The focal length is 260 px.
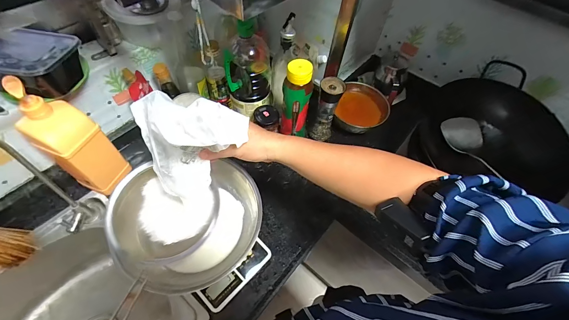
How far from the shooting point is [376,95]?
77.3cm

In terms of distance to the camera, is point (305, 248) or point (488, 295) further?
point (305, 248)

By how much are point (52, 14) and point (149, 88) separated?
0.214m

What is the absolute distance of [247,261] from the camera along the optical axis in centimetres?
54.4

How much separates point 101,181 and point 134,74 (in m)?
0.249

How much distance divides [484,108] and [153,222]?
0.791 m

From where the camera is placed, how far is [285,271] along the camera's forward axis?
556 millimetres

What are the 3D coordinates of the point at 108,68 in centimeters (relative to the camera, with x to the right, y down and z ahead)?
(-37.8, -19.6, 56.7)

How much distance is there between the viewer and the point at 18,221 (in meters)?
0.567

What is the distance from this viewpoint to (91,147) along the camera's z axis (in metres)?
0.522

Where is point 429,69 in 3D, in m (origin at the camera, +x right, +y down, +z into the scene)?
(0.466, -0.292, 0.848)

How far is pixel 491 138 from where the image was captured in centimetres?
62.5

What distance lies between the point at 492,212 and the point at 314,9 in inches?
23.76

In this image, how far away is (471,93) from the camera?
27.39 inches

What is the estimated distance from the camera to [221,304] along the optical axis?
504 millimetres

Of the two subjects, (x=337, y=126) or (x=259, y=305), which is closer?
(x=259, y=305)

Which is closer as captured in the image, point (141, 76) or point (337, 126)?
point (141, 76)

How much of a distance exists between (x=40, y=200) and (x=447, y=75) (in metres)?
1.120

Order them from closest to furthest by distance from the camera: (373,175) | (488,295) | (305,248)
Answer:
(488,295) < (373,175) < (305,248)

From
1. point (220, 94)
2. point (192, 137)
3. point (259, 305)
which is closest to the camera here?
point (192, 137)

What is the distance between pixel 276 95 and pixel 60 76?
0.467 metres

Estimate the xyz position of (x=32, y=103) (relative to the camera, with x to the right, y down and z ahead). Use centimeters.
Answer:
(-42.4, -9.6, 44.4)

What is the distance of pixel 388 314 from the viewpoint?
0.818 feet
